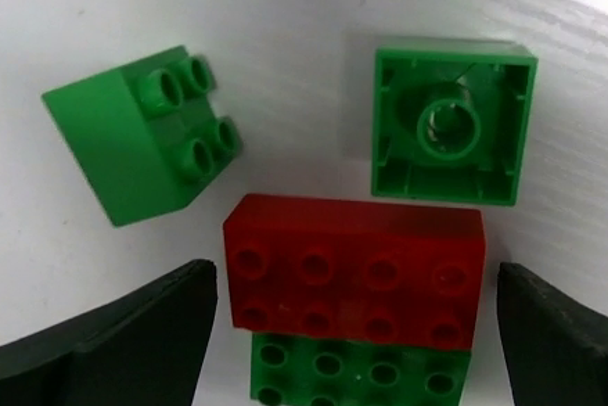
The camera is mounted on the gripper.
(1) In which direction and by how much should the end effector translate sideways to align with the small green brick near x=139, y=125?
Solution: left: 42 mm
(2) How far are you from the red lego near x=385, y=273? Measure from the fingertips.
Solution: approx. 20 mm
